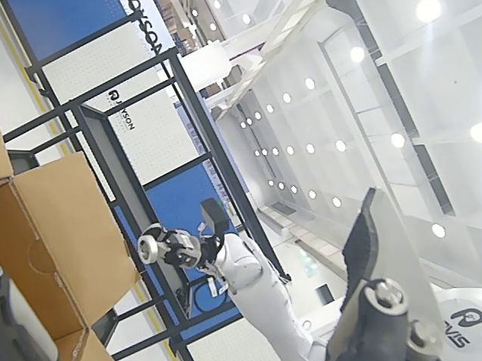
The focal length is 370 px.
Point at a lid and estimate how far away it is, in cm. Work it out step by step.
Pixel: (64, 202)
Edges: (46, 164), (115, 302)
Apparent span = sqrt((115 - 46)^2 + (302 - 164)^2) = 154 px
Actual span: about 22.5 cm
Depth = focal length * actual span / apparent span = 370 * 22.5 / 154 = 54.1 cm
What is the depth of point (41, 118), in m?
1.101
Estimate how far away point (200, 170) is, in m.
3.235
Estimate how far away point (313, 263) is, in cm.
673.1
